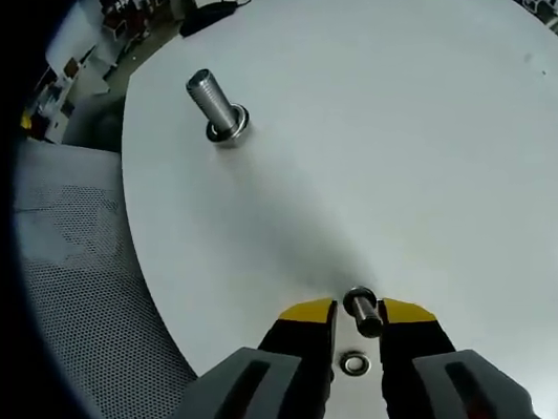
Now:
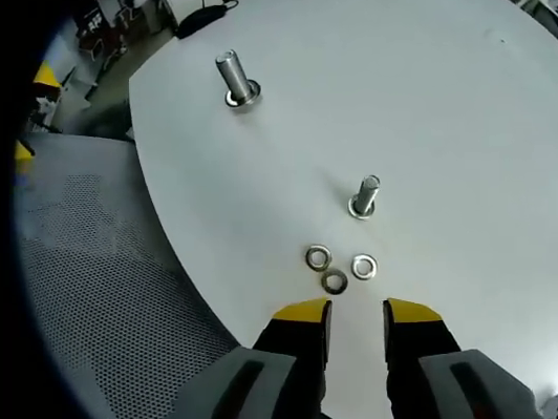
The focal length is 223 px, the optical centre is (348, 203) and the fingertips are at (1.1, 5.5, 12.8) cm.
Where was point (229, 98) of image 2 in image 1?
[212, 128]
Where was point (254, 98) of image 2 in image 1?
[241, 129]
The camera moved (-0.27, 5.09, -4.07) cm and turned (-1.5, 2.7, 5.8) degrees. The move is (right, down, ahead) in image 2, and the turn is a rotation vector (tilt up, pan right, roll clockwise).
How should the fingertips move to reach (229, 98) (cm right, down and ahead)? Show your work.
Same point in image 1: (212, 128)
Lens distortion: significant, but it mostly cancels in the depth
Without the rotation = (212, 128) rotated by (1.5, -2.7, -5.8) degrees = (188, 134)
Disparity in x = 188 - 229 = -41 px
Pixels from centre = 188 - 348 = -160 px
Depth = (focal length * move right - pixels from centre * move ahead) / disparity = (223 * (-0.27) - (-160) * (-4.07)) / (-41) = (-60.21 - 651.2) / (-41) = -711.41 / (-41) = 17.4 cm
Right of the camera ≈ -11.5 cm
Down from the camera ≈ -10.2 cm
Offset = (right, down, depth) - fingertips = (-11.5, -10.2, 17.4) - (1.1, 5.5, 12.8) = (-12.6, -15.7, 4.6) cm
Would the fingertips close on that exact spot? no
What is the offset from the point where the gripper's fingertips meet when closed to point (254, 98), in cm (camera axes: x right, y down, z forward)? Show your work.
Same point in image 1: (241, 129)
Lens distortion: too large to triangulate
Depth ≈ 18.0 cm
Right of the camera ≈ -8.9 cm
Down from the camera ≈ -10.0 cm
Offset = (right, down, depth) - fingertips = (-8.9, -10.0, 18.0) - (1.1, 5.5, 12.8) = (-10.0, -15.5, 5.2) cm
Would the fingertips close on that exact spot? no
